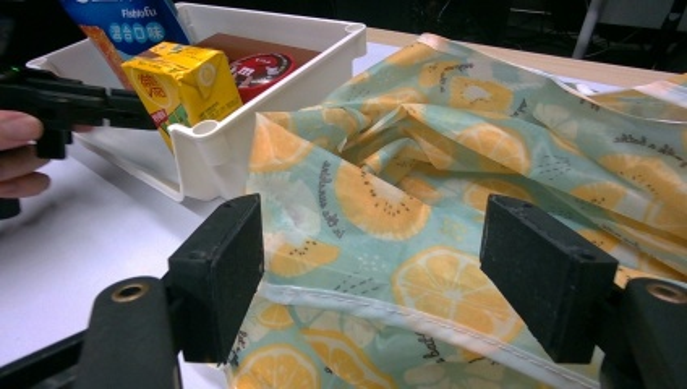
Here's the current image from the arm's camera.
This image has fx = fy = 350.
1. Camera distance of the bag at (454, 162)? (Unit: cm) Leave out the unit.
24.8
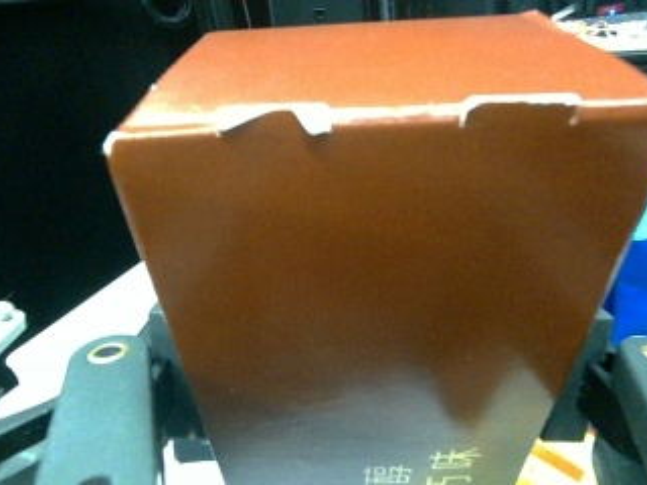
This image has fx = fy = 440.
2. Camera distance of pixel (322, 453)? (Unit: cm) Leave out the unit.
8.1
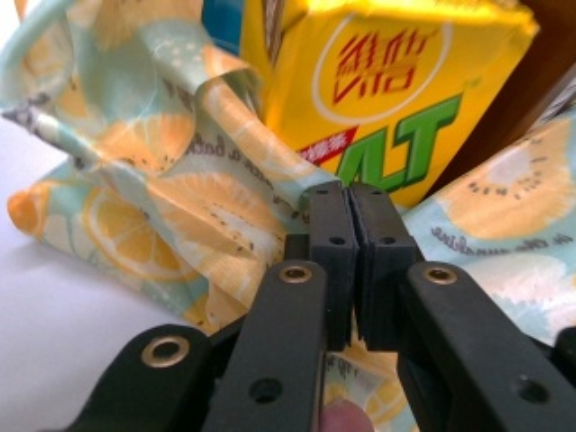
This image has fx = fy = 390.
3. Camera distance of pixel (342, 80)? (Unit: cm) Leave out the unit.
8.9
